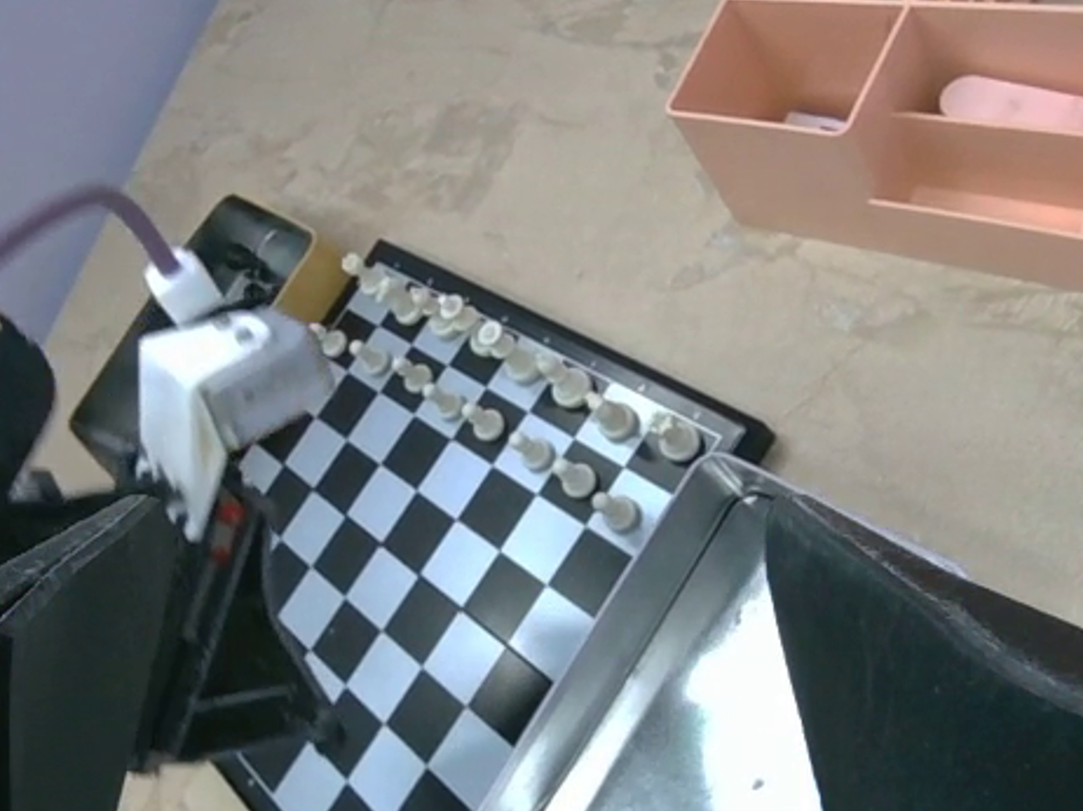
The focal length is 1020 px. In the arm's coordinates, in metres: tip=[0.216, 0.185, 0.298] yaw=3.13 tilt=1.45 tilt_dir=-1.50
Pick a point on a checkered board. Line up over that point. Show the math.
Checkered board: at (446, 570)
Where the gripper would land: (910, 802)
Gap right in the image ≈ -0.185 m
Gap up in the image ≈ 0.120 m
Image right, in the arm's axes = (cos(yaw), sin(yaw)) = (cos(3.13), sin(3.13)) = (-1.000, 0.012)
Image up, in the arm's axes = (-sin(yaw), cos(yaw)) = (-0.012, -1.000)
Move = gap right × image right + gap up × image up = -0.185 × (-1.000, 0.012) + 0.120 × (-0.012, -1.000) = (0.184, -0.122) m
Goal = tip + move = (0.216, 0.185) + (0.184, -0.122) = (0.400, 0.063) m
Distance to move = √(0.184² + (-0.122)²) = 0.221 m
Lined up to begin with (within 0.02 m)? 0.221 ≥ 0.02, so no
